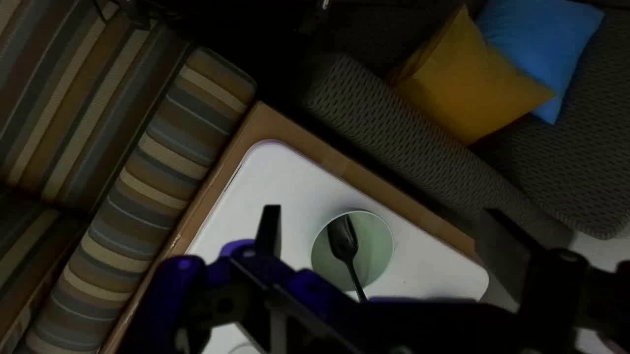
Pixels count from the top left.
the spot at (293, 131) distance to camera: 65.0 centimetres
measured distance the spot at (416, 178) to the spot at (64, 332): 73.2 centimetres
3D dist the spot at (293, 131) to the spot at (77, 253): 44.3 centimetres
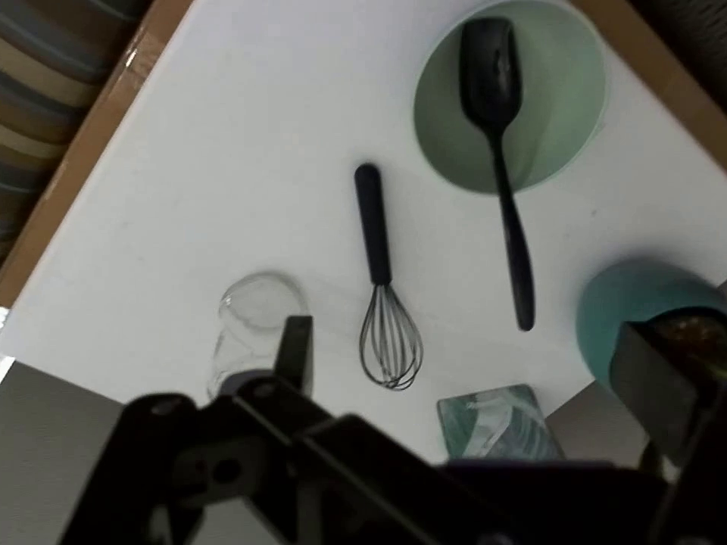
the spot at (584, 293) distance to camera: 61.8 centimetres
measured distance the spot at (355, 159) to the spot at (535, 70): 16.8 centimetres
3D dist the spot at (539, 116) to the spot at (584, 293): 23.7 centimetres
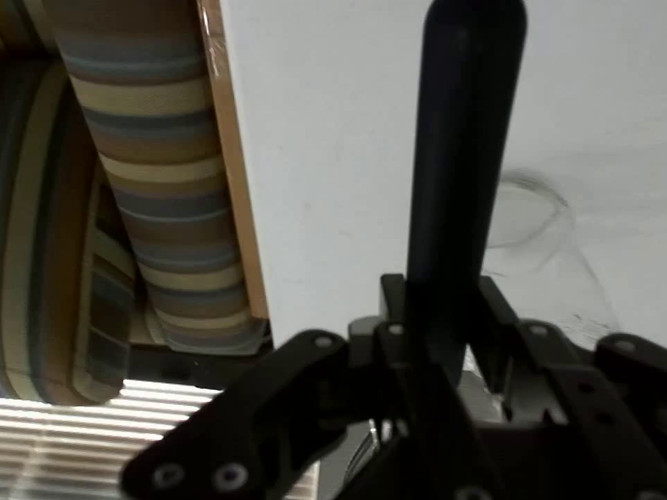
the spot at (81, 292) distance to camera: 52.0 centimetres
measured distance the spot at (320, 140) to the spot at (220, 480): 30.9 centimetres
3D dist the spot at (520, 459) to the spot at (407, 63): 28.3 centimetres
